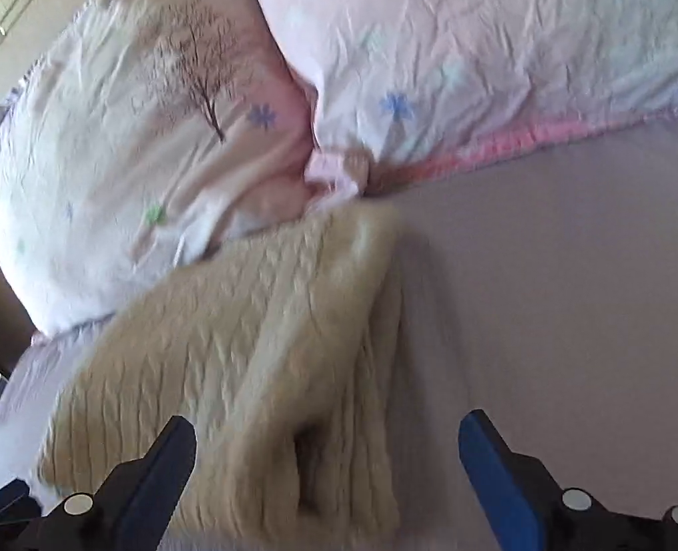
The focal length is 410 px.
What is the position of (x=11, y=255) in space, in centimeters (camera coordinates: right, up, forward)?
(-43.9, 3.8, 42.7)

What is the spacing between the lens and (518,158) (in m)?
0.28

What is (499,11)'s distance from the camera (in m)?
0.21

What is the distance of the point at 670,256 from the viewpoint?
16.2 centimetres

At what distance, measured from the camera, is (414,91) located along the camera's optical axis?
26.0 cm

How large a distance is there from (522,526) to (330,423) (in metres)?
0.09

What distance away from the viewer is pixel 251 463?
0.12 metres

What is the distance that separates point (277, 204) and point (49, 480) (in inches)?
10.67

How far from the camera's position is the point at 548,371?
161mm

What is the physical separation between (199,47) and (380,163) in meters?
0.18

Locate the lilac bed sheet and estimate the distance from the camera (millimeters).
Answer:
(630, 344), 147 millimeters

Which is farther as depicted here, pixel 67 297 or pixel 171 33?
pixel 67 297

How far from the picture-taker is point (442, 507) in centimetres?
14.2

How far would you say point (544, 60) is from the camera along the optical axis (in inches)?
8.70

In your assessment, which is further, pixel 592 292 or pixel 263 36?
pixel 263 36

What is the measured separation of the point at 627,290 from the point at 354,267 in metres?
0.14

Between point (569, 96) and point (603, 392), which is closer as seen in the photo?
point (603, 392)

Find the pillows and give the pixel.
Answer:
(169, 97)

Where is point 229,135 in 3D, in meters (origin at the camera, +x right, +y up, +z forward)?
(-0.091, 0.120, 0.328)
